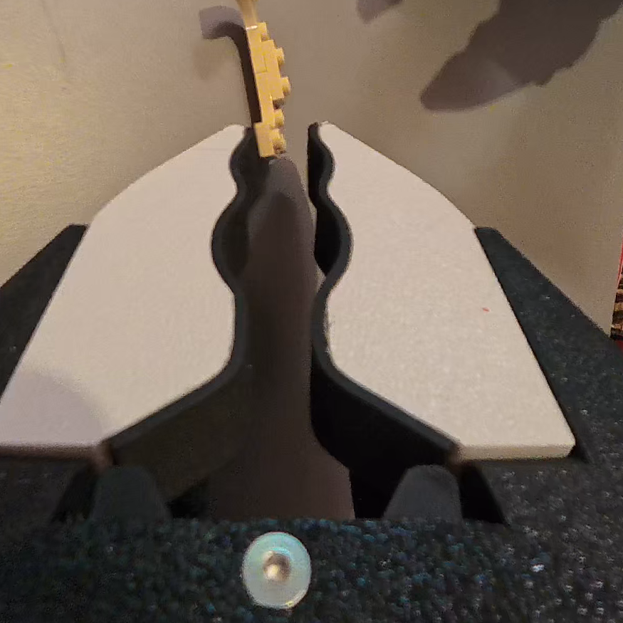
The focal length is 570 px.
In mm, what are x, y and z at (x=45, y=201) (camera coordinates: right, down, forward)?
(-59, -25, 122)

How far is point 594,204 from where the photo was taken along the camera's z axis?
219mm

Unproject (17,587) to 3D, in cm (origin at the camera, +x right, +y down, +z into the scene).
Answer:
(-2.5, 2.2, 5.3)

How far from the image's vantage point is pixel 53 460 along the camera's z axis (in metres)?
0.07

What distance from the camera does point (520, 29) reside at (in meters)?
0.20

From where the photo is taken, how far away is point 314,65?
155 millimetres

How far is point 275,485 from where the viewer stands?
0.505 feet

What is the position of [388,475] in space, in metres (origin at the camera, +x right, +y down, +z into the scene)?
(0.009, 0.018, 0.077)

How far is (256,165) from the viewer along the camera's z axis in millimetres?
147

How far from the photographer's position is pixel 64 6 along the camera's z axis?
4.72 inches

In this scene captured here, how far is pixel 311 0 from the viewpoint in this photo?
15.4cm

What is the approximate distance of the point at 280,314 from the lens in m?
0.15
